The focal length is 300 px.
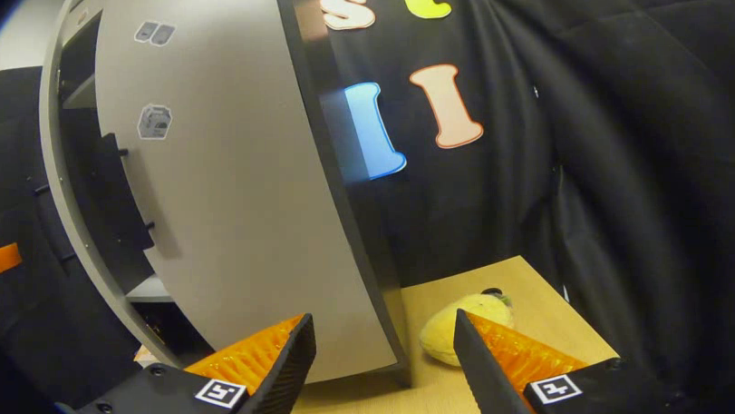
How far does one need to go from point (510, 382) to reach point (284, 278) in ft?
0.894

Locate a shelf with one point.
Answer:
(154, 289)

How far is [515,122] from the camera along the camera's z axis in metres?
0.874

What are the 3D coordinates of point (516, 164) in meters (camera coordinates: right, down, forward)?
(0.514, -0.162, 0.899)

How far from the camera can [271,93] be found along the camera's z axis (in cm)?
24.9

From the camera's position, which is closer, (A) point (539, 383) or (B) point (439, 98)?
(A) point (539, 383)

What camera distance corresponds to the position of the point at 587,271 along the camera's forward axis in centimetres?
72.8

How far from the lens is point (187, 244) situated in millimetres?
275

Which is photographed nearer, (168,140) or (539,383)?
(539,383)

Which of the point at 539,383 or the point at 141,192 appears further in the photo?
the point at 141,192

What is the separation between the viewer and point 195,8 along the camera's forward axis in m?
0.200

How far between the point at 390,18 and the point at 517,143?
68.1 cm

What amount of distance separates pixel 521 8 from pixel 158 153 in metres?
1.115

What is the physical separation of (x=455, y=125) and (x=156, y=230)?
0.885 meters

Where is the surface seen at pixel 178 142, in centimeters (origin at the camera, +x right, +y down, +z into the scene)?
(-19.4, -7.2, 24.2)

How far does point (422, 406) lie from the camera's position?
409mm

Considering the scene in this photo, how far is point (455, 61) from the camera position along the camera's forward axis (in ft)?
2.860

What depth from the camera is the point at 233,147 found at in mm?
257
